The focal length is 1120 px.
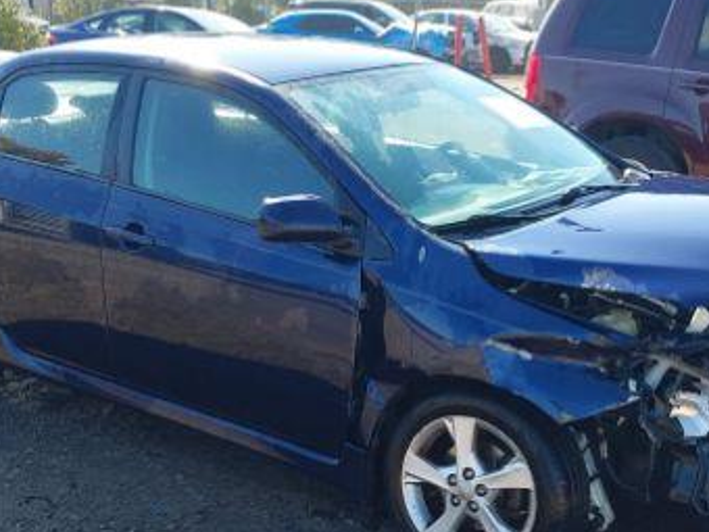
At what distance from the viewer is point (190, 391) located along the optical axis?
4285 mm

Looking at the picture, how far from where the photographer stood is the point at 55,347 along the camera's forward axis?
4760 millimetres

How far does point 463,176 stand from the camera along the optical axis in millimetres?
4221

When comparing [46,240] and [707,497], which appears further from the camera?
[46,240]

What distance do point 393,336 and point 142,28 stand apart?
1556 centimetres

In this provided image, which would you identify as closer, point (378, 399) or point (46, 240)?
point (378, 399)

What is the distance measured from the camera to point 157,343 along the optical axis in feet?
14.2

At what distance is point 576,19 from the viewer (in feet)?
27.2

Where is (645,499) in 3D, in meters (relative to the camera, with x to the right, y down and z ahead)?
(0.89, 0.71, 3.39)

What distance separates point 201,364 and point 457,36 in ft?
49.0

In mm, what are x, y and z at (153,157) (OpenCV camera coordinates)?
(-780, -419, 4370)

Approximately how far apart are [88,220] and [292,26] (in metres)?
17.2

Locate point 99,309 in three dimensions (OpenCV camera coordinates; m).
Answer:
(-1.03, 0.18, 4.51)

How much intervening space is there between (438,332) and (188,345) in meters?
1.12

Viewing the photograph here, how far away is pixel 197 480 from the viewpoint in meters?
4.45

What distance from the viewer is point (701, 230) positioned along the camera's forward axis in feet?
11.8

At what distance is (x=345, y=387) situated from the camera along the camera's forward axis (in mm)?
3818

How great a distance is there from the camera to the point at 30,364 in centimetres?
488

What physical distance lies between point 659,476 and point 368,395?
99 centimetres

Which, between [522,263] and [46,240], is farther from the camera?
[46,240]

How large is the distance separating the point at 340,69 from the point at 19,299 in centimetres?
170
